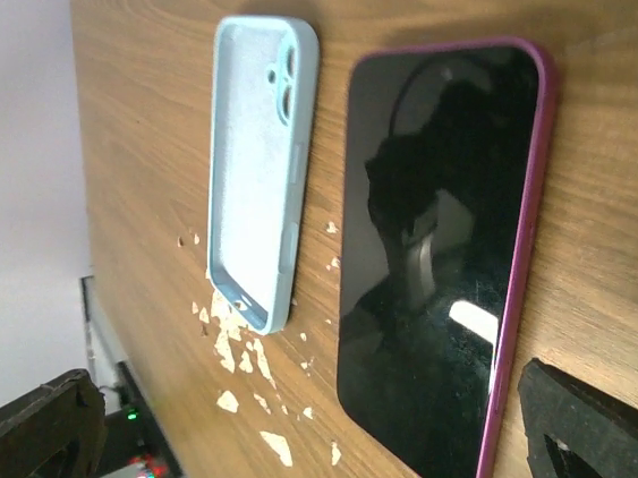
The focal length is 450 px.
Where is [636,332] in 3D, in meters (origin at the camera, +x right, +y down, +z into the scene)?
(0.076, 0.022, 0.107)

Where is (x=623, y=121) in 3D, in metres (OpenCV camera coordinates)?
(0.070, -0.027, 0.103)

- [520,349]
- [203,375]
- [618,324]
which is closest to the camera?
[618,324]

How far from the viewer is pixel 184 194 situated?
31.9 cm

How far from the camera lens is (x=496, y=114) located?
0.115m

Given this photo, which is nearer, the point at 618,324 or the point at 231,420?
the point at 618,324

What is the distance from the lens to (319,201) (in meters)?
0.196

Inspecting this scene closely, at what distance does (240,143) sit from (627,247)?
0.180 metres

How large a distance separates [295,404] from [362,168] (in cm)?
14.4

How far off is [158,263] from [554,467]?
364 mm

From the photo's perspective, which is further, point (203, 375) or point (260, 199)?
point (203, 375)

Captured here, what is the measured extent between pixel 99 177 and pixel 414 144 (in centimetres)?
49.3

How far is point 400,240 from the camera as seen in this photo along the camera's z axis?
15.0 centimetres

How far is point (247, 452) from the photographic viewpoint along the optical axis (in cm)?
30.0

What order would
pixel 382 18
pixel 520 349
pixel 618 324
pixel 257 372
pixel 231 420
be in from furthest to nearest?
pixel 231 420, pixel 257 372, pixel 382 18, pixel 520 349, pixel 618 324

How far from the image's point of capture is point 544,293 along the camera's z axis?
12.3cm

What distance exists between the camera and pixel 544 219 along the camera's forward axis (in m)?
0.120

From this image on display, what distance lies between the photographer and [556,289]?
0.120m

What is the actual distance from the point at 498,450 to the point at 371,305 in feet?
0.205

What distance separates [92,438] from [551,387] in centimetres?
9.1

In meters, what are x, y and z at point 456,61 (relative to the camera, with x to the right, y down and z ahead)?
(0.038, -0.049, 0.122)

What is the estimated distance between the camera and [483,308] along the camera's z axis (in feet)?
0.420

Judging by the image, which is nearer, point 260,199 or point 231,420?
point 260,199
